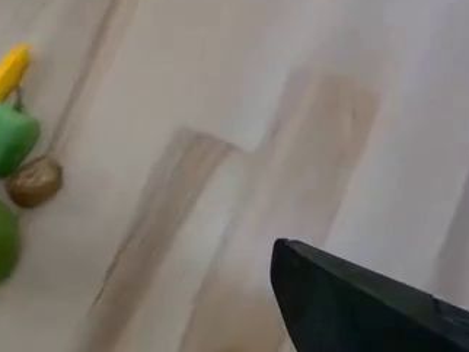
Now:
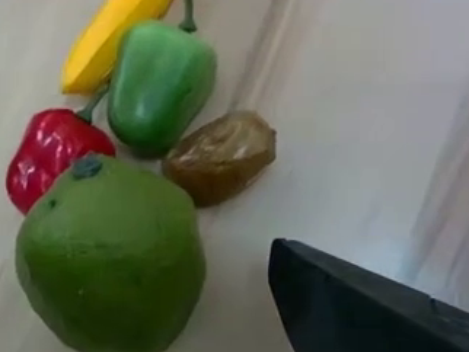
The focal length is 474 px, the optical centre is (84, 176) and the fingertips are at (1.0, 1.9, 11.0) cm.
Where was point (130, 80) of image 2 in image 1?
out of view
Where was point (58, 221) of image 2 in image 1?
out of view
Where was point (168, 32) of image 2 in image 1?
[4, 112]
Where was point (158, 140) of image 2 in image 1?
[1, 170]
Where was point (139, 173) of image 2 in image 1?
out of view
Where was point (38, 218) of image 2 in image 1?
out of view
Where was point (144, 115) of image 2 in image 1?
out of view
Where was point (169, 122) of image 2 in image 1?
[7, 161]
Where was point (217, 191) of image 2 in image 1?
[30, 202]
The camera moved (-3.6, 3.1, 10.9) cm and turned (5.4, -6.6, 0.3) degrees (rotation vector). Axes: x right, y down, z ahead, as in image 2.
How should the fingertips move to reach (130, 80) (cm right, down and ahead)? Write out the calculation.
Same point in image 1: out of view, so can't triangulate
Depth: about 13.4 cm
Right of the camera = (x - centre x) * depth / focal length = (130 - 84) * 13.4 / 474 = 1.3 cm
Down from the camera = (y - centre y) * depth / focal length = (80 - 176) * 13.4 / 474 = -2.7 cm
Offset = (right, down, depth) - fingertips = (1.3, -2.7, 13.4) - (1.0, 1.9, 11.0) = (0.3, -4.6, 2.4) cm
Between the fingers? no
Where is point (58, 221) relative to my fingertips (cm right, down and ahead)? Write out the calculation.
Same point in image 1: out of view, so can't triangulate
Depth: about 10.4 cm
Right of the camera = (x - centre x) * depth / focal length = (58 - 84) * 10.4 / 474 = -0.6 cm
Down from the camera = (y - centre y) * depth / focal length = (221 - 176) * 10.4 / 474 = 1.0 cm
Offset = (right, down, depth) - fingertips = (-0.6, 1.0, 10.4) - (1.0, 1.9, 11.0) = (-1.6, -0.9, -0.6) cm
Between the fingers? maybe
